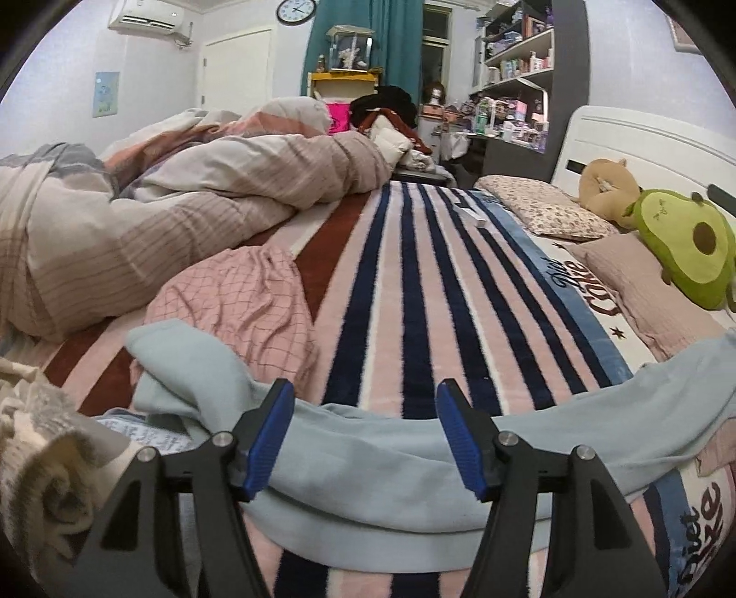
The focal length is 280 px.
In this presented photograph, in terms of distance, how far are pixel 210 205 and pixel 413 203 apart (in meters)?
0.609

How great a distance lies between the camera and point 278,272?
0.311 m

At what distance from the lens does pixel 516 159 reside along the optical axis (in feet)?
3.678

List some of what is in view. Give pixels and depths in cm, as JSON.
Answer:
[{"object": "rumpled duvet", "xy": [183, 193], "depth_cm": 38.8}, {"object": "light blue pants", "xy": [368, 465], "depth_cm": 17.3}, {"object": "striped blanket", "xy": [414, 294], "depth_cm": 40.1}, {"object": "pink checked cloth", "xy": [239, 303], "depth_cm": 25.7}]

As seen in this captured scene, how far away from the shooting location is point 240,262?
1.028 ft

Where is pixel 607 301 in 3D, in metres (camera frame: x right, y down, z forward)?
(0.504, -0.017, 0.425)

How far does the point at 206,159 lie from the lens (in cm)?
41.1

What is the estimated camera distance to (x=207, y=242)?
389 mm

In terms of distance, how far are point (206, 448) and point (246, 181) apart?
0.527m

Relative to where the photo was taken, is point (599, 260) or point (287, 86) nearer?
point (599, 260)

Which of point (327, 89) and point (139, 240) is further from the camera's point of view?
point (327, 89)

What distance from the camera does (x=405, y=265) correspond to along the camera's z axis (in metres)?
0.477

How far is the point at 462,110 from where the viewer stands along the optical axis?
82.97 inches

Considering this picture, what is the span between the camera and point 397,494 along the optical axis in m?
0.163

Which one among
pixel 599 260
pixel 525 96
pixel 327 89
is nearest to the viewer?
pixel 599 260

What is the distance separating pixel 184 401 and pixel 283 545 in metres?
0.119

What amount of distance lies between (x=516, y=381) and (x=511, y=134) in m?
1.402

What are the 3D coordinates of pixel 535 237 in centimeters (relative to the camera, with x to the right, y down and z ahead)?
(48.5, -20.5, 67.9)
